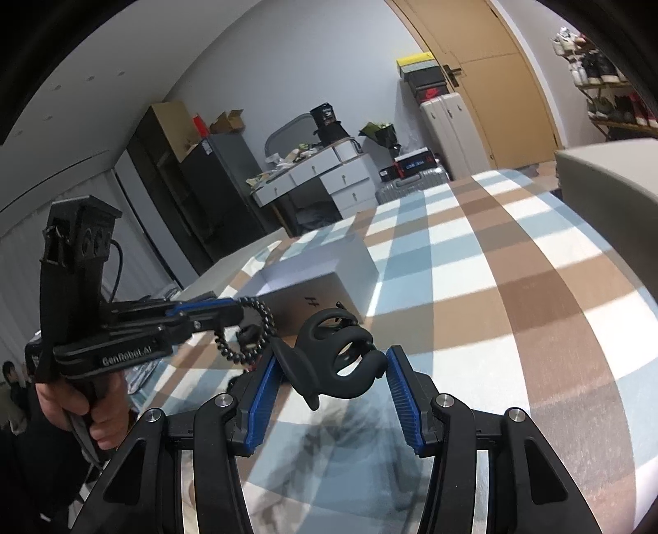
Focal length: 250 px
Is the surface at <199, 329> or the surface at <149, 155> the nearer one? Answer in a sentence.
Depth-wise, of the surface at <199, 329> and the surface at <149, 155>, the nearer is the surface at <199, 329>.
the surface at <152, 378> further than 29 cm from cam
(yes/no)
Yes
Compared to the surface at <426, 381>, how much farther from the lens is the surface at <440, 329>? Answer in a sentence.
From the viewpoint, the surface at <440, 329> is farther than the surface at <426, 381> by approximately 10.7 cm.
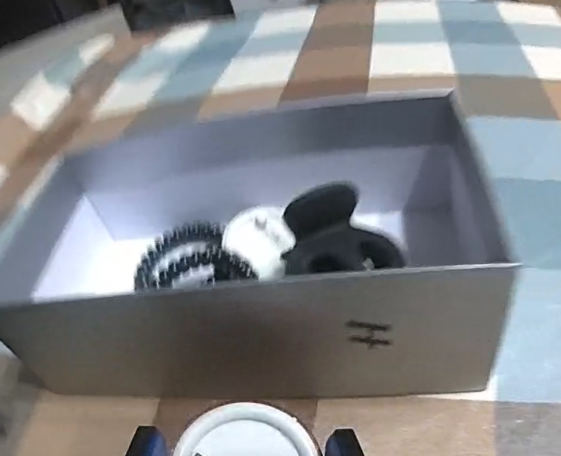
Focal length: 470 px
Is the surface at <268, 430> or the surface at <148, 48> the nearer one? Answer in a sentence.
Depth-wise, of the surface at <268, 430> and the surface at <148, 48>, the nearer is the surface at <268, 430>.
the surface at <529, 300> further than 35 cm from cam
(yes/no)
No
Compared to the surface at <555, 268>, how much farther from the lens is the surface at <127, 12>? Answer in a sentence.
From the viewpoint, the surface at <127, 12> is farther than the surface at <555, 268> by approximately 163.1 cm.
